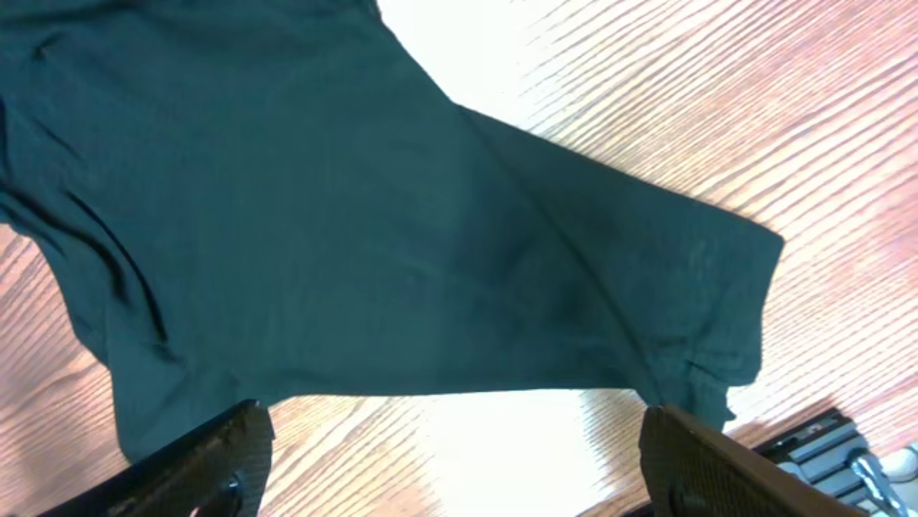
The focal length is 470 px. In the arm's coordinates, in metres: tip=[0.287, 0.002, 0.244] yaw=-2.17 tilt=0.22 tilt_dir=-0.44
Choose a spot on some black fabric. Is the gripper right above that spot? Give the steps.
Black fabric: pixel (313, 236)
Spot straight below the gripper: (469, 231)
Offset right in the picture ≈ -0.118 m
Offset up in the picture ≈ -0.006 m
Picture right, in the arm's axes = (cos(yaw), sin(yaw)) = (cos(-2.17), sin(-2.17)) = (-0.564, -0.826)
Picture up, in the arm's axes = (-sin(yaw), cos(yaw)) = (0.826, -0.564)
Move = offset right × picture right + offset up × picture up = -0.118 × (-0.564, -0.826) + (-0.006) × (0.826, -0.564) = (0.062, 0.101) m
Goal = tip + move = (0.287, 0.002) + (0.062, 0.101) = (0.349, 0.103) m
Distance to move = √(0.062² + 0.101²) = 0.119 m
Lined up (within 0.02 m)? 0.119 ≥ 0.02, so no
